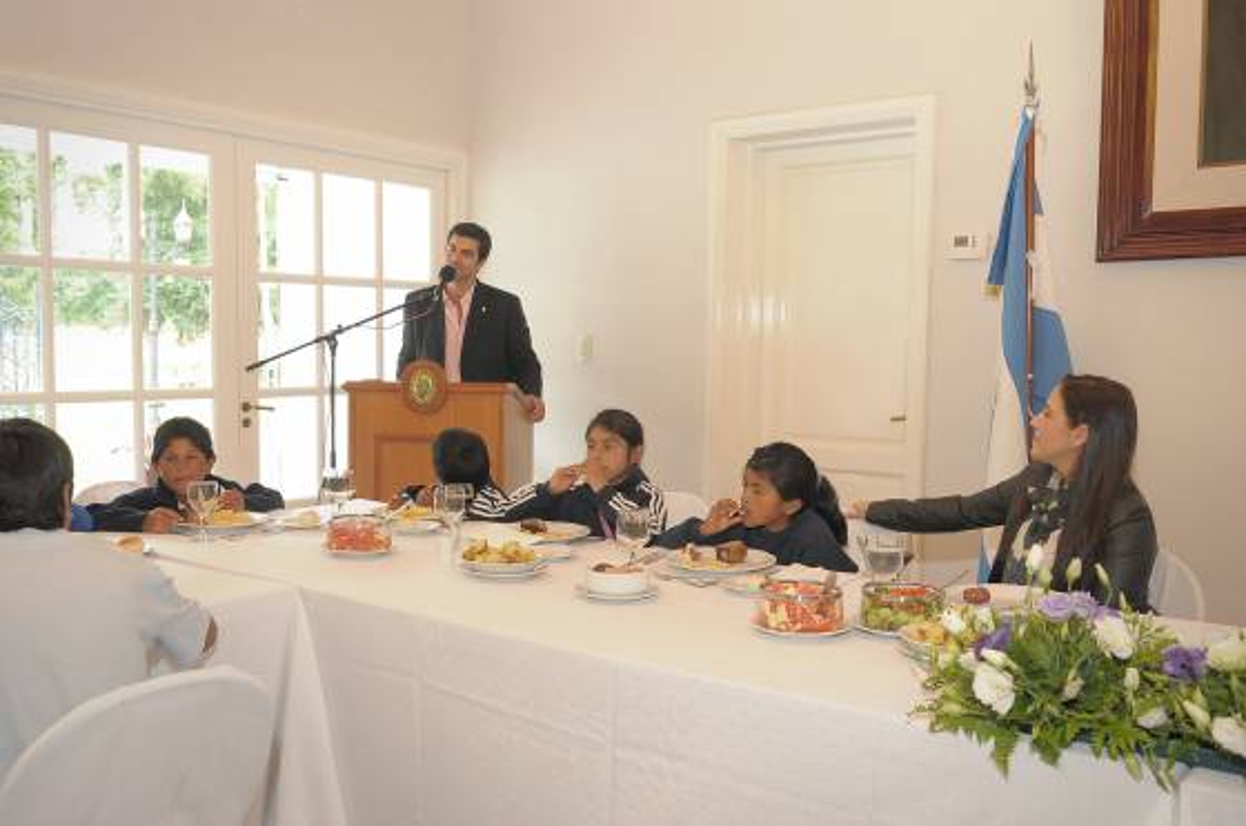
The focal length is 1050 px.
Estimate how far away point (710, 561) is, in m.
2.254
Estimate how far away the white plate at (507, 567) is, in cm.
220.7
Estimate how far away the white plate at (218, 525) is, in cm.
274.0
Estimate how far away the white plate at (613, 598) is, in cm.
203.5
